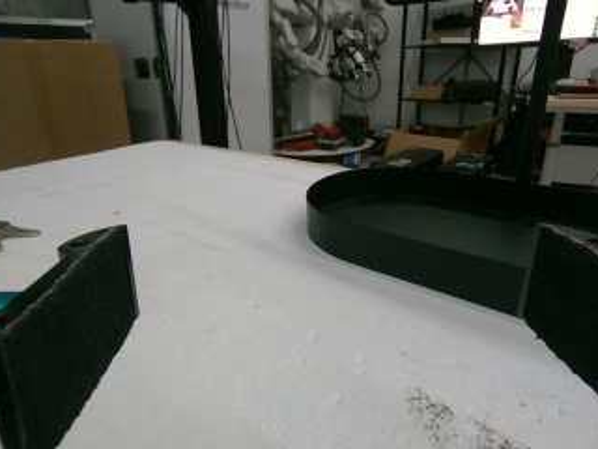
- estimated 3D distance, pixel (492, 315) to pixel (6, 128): 2.04 metres
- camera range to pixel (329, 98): 3.20 metres
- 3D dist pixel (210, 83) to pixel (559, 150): 1.38 metres
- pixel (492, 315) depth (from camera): 0.22 metres
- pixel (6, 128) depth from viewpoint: 1.68 metres
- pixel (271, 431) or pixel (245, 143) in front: pixel (271, 431)
